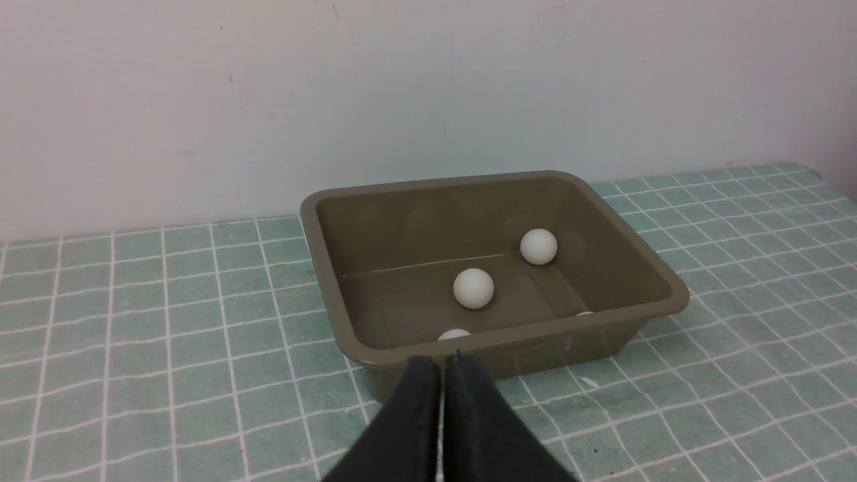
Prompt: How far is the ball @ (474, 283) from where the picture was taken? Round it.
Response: 57 centimeters

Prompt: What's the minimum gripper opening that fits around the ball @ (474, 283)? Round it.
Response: 4 centimeters

